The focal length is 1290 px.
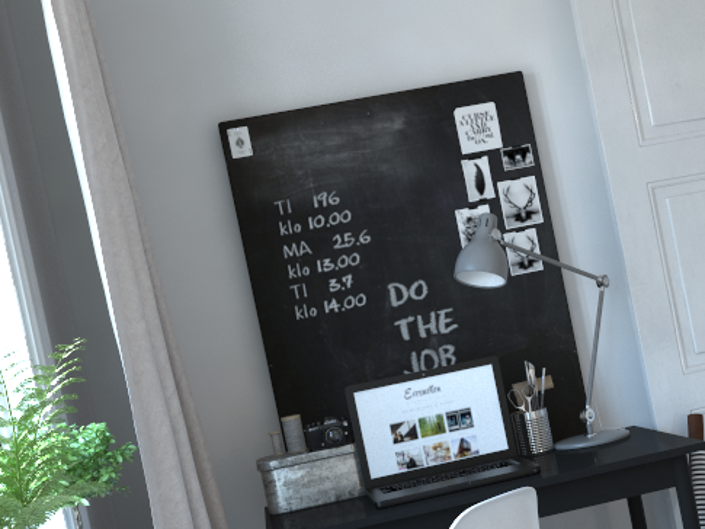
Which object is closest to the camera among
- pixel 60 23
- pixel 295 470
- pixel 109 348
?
pixel 60 23

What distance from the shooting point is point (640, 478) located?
331cm

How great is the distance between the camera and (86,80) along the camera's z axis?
3190 millimetres

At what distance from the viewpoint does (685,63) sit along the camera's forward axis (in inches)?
158

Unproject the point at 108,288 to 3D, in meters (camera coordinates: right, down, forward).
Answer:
(-0.56, 0.06, 3.03)

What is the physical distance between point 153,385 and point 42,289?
51 centimetres

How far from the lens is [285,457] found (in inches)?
142

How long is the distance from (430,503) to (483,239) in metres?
0.77

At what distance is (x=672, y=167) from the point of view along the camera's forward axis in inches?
156

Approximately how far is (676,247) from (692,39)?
2.15 feet

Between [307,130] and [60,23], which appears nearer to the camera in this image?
[60,23]

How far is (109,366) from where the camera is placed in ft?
12.9

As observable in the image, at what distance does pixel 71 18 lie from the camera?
10.5 ft

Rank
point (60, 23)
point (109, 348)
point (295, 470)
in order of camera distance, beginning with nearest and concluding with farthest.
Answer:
point (60, 23)
point (295, 470)
point (109, 348)

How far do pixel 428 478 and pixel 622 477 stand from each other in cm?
55

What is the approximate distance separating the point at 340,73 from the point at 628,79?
886 millimetres

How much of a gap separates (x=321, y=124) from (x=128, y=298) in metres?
1.06

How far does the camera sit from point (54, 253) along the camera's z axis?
152 inches

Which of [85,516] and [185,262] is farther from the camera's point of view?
[185,262]

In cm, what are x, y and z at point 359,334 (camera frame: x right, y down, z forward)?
(2, 22, 395)

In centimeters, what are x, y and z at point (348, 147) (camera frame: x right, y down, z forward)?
(-1, -35, 398)

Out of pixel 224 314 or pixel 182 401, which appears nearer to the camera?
pixel 182 401

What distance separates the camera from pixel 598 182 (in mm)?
4089
